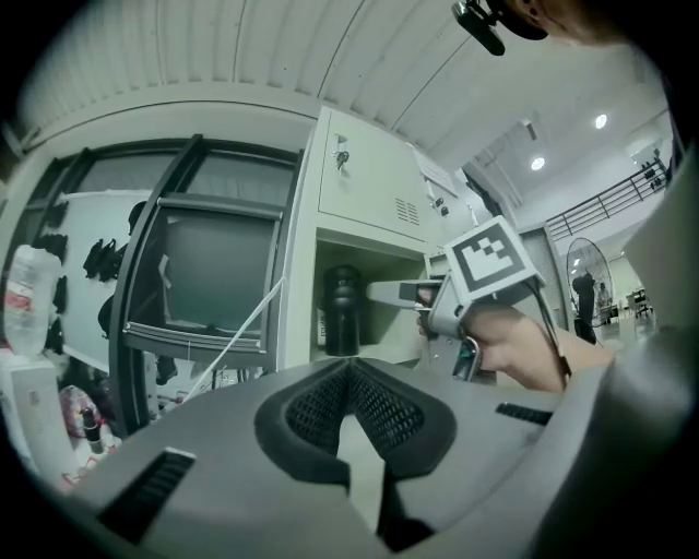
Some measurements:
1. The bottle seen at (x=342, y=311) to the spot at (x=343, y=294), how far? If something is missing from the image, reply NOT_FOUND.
1.5 inches
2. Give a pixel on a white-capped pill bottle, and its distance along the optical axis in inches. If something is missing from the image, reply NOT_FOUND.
NOT_FOUND
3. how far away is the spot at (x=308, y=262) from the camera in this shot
9.5 inches
